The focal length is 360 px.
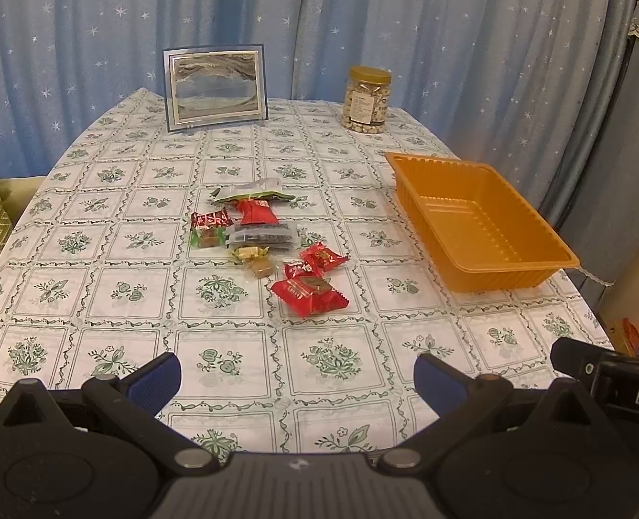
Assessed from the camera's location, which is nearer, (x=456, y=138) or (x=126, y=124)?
(x=126, y=124)

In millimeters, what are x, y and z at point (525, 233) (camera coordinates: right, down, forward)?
(315, -41, 481)

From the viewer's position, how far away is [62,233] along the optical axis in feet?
1.29

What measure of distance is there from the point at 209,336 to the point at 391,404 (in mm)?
178

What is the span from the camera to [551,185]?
130.9 cm

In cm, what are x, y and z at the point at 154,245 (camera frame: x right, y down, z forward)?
(-20.0, -1.8, 40.3)

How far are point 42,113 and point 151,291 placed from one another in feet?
3.01

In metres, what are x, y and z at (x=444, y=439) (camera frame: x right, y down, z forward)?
(0.027, 0.037, 0.065)

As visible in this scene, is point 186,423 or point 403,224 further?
point 403,224

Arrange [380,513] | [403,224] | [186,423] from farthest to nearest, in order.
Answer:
[403,224], [186,423], [380,513]

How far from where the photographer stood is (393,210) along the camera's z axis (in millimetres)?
533

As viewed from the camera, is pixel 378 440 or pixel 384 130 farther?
pixel 384 130

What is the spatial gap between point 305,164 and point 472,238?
1.002ft

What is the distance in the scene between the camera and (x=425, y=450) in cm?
6.2

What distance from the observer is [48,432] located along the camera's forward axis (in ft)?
0.17

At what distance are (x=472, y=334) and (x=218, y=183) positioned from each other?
16.31 inches

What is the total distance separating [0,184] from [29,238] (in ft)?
2.31

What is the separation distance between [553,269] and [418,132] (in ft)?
1.81

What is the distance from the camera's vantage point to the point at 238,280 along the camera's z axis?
38.1 centimetres

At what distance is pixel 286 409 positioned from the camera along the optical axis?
27.7 cm

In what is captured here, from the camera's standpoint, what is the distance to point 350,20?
860 millimetres

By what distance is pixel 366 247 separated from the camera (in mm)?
455

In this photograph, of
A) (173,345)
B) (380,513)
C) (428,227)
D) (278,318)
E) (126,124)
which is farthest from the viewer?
(126,124)
